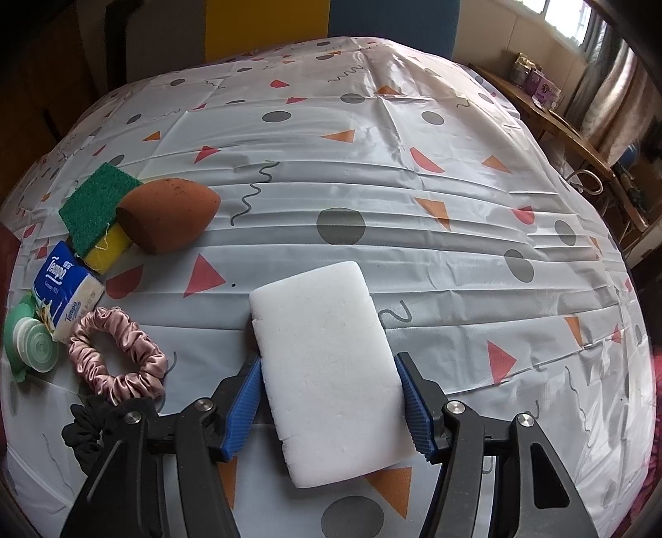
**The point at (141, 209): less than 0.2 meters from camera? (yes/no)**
yes

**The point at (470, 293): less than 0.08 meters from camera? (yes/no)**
no

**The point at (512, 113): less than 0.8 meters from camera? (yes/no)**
yes

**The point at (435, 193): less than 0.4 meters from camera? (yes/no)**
yes

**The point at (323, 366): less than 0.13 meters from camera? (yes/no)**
yes

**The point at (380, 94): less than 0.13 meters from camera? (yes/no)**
no

